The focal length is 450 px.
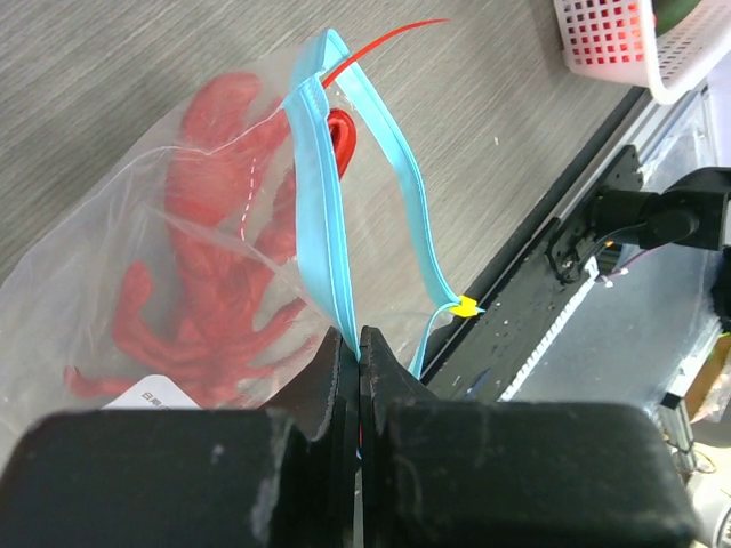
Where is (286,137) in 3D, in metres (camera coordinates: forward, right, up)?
(0.323, -0.058, 0.100)

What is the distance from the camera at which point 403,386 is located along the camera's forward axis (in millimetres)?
90

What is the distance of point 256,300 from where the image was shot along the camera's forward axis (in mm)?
328

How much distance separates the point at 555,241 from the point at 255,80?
37.3 centimetres

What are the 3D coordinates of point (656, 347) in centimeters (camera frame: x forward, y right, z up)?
(74.6, 48.6, -11.9)

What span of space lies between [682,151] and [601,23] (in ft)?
1.180

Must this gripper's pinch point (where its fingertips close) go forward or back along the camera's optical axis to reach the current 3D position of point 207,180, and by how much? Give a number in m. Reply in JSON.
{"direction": "forward", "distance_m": 0.151}

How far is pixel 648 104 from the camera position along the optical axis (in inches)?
22.91

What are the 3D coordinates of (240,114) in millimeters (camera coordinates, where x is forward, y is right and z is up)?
(302, -85, 110)

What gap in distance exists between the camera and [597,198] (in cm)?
53.6

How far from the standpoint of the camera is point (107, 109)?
0.255 m

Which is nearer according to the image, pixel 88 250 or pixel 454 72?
pixel 88 250

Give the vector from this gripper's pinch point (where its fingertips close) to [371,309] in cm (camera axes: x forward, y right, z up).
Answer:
(24.4, 0.8, -1.1)

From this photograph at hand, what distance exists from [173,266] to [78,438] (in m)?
0.287

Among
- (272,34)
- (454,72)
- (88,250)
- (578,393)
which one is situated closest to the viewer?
(88,250)

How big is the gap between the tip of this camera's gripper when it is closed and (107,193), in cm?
20.3

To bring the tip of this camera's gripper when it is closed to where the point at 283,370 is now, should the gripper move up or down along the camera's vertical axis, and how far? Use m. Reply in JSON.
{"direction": "down", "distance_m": 0.054}

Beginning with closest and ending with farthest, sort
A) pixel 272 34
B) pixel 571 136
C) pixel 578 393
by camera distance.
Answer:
pixel 272 34 → pixel 571 136 → pixel 578 393

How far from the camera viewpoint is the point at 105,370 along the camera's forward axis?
0.285 meters

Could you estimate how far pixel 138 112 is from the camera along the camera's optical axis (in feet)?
0.867

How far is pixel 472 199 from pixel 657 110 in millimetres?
361

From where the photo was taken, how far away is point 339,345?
0.119 m

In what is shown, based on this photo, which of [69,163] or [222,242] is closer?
[69,163]

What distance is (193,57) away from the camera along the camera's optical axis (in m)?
0.275

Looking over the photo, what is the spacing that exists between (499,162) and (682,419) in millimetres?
684

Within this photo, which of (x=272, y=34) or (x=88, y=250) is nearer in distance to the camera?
(x=88, y=250)

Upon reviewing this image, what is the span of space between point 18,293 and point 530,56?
466 millimetres
